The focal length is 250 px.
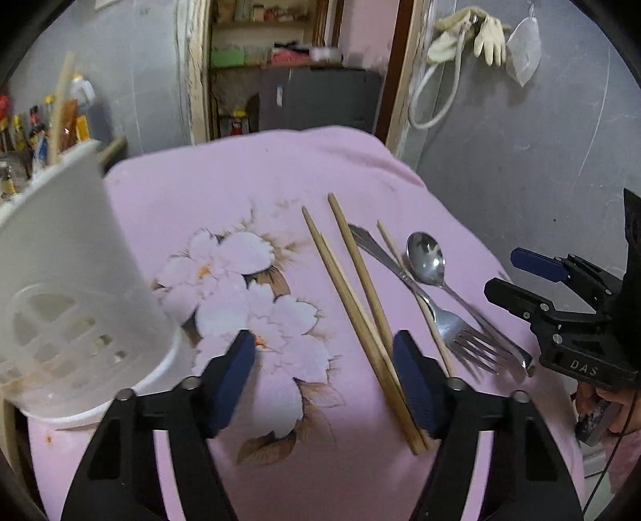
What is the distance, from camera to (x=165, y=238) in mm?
195

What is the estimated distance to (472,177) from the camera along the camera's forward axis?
681 millimetres

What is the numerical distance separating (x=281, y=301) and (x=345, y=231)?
0.093 meters

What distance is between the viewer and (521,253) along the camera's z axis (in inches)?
6.46

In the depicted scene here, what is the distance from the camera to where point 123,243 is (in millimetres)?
77

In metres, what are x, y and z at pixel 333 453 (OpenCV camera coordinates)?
(0.007, 0.098, 0.105)

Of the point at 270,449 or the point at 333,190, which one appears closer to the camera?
the point at 270,449

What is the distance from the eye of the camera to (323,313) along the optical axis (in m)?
0.167

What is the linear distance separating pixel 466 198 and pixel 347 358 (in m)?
0.828

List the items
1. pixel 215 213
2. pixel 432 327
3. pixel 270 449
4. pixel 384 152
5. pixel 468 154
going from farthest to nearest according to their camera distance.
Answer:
pixel 468 154 → pixel 384 152 → pixel 215 213 → pixel 432 327 → pixel 270 449

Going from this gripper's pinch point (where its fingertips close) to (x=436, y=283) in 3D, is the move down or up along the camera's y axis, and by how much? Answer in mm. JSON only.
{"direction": "up", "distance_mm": 24}

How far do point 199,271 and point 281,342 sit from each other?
87 mm

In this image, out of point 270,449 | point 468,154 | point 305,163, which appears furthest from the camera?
point 468,154

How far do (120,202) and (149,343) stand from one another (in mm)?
245

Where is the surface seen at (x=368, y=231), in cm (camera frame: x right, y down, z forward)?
(4.4, -3.7, 22.8)

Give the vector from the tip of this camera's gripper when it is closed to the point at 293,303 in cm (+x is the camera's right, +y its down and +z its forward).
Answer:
(-1.9, -1.2, 3.9)

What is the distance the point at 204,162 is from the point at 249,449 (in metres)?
0.334

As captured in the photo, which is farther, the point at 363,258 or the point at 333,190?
the point at 333,190

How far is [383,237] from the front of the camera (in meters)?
0.224

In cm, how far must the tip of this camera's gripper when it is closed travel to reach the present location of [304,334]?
2.6

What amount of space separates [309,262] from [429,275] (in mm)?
98

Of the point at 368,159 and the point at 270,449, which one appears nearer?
the point at 270,449

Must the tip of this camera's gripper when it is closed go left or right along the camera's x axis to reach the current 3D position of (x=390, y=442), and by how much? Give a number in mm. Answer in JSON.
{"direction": "right", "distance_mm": 39}

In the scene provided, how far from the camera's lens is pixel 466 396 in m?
0.063

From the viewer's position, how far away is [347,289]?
18.2cm

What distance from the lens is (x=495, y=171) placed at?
0.588m

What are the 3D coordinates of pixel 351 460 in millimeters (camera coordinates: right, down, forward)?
(16, 102, 103)
